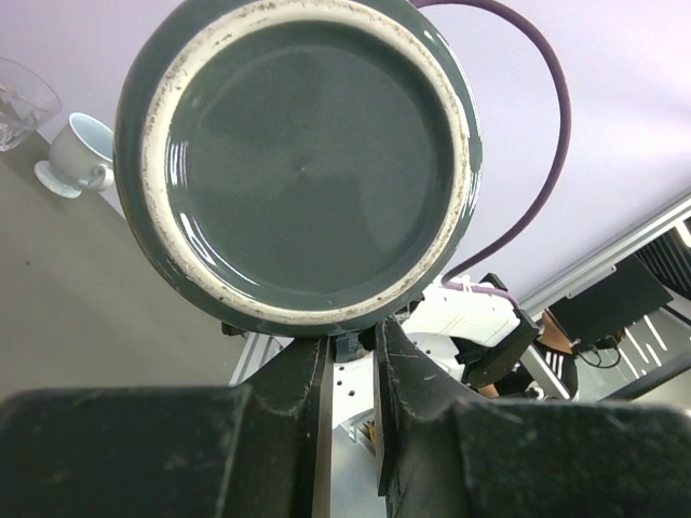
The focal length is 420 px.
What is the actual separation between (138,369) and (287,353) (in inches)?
19.76

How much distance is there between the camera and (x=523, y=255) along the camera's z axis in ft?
2.57

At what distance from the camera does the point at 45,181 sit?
579mm

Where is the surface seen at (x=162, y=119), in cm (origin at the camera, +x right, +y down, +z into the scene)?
(-3.9, -2.9, 8.7)

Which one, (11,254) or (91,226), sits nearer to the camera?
(11,254)

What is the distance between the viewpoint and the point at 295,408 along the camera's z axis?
0.194ft

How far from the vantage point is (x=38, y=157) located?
60.6 cm

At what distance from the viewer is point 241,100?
0.307 feet

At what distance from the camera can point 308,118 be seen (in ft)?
0.32

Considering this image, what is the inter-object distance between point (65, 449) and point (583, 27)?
0.81 meters

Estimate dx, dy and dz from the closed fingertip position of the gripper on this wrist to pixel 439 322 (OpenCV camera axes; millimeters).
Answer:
(90, 44, 281)

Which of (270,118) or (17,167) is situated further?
(17,167)

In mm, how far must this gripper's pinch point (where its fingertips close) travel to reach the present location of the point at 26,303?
461

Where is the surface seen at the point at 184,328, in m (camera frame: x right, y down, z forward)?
(-0.254, 0.105, 0.640)

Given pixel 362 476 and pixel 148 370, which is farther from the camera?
pixel 362 476

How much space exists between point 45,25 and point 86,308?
45.9 centimetres

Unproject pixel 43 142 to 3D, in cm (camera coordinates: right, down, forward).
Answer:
(-46.7, -17.8, 63.3)

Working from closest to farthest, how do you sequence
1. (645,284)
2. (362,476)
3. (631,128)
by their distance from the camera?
(631,128) → (362,476) → (645,284)

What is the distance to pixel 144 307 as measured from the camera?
596 mm

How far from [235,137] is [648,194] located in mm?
857

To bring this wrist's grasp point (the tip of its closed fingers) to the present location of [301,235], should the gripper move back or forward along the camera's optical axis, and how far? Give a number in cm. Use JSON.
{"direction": "back", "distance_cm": 4.6}

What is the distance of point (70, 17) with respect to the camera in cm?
63.3

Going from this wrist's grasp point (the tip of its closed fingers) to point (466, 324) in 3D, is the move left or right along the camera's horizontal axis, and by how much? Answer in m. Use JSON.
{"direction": "right", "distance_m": 0.124}

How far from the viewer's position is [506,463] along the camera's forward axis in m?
0.03

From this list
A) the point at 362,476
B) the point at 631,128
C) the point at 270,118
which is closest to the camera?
the point at 270,118

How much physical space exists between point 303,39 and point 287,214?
3.9 centimetres

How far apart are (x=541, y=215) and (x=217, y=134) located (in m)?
0.76
